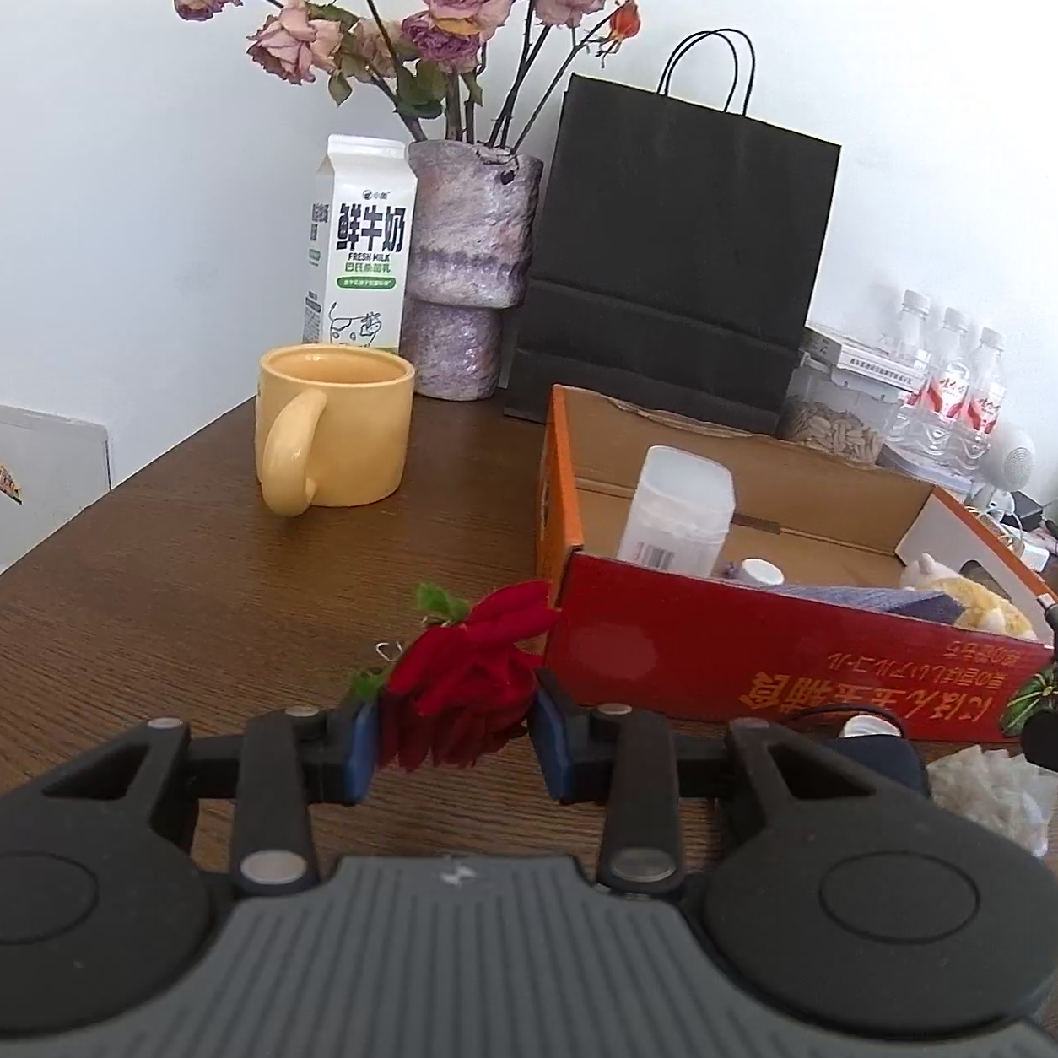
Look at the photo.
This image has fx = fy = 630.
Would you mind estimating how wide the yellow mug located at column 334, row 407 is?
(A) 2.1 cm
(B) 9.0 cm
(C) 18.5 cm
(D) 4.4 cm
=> B
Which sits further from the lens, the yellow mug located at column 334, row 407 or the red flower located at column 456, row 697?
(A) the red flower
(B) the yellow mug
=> B
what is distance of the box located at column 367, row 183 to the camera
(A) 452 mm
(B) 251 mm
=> A
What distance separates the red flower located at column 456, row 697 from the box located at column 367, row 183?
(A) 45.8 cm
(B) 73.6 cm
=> A
